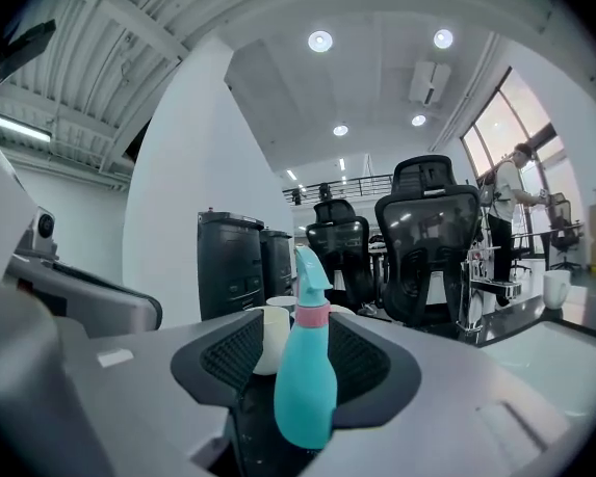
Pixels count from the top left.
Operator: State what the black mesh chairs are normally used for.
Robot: They are normally used for sitting on, such as when working at a desk.
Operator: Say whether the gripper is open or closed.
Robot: The gripper is open, with its two dark pads apart on either side of the bottle.
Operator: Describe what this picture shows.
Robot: A wide-angle view from a gripper shows a teal spray bottle with a pink collar between dark gripper pads, with white cups, black mesh office chairs, dark bins and a person in a bright, high-ceilinged workspace beyond.
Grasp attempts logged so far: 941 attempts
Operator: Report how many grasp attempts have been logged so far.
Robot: 941 attempts
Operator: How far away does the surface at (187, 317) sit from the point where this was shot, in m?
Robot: 0.483 metres
